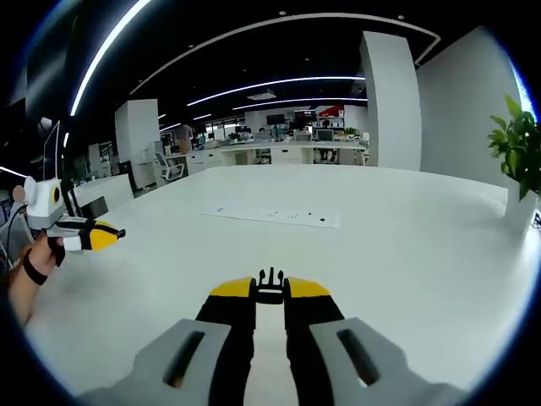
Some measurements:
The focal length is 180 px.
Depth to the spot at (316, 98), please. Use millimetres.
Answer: 4376 mm
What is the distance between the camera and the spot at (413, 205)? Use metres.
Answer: 0.305 m
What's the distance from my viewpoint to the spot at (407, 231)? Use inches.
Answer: 9.0 in
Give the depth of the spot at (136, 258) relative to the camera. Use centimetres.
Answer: 22.8 cm
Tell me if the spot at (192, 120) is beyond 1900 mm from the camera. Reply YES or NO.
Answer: YES
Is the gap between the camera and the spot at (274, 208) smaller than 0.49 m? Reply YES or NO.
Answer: YES
